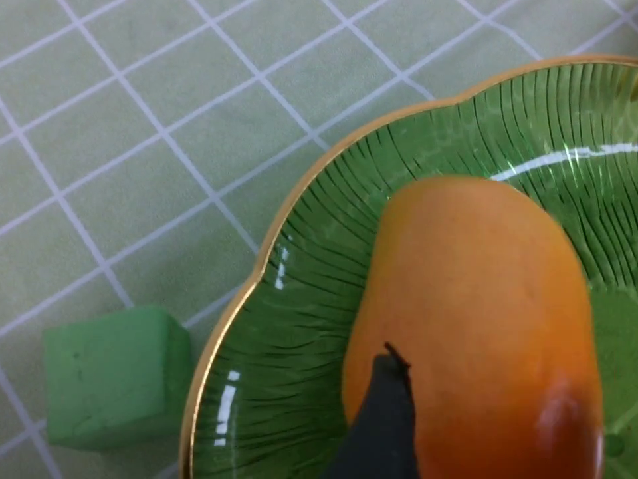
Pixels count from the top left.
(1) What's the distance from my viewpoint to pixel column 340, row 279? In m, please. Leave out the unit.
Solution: 0.204
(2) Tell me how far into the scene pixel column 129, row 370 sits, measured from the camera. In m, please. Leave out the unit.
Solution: 0.185
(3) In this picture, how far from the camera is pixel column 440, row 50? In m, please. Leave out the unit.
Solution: 0.271
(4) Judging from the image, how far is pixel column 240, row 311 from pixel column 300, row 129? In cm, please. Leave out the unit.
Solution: 10.0
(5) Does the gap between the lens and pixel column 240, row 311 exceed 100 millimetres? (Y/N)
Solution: Y.
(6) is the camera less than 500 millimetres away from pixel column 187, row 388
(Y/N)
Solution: Y.
